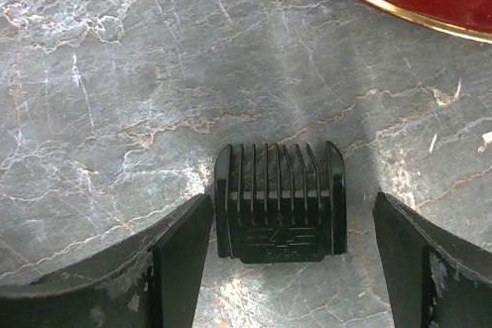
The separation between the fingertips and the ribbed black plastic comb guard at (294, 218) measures 13 millimeters.
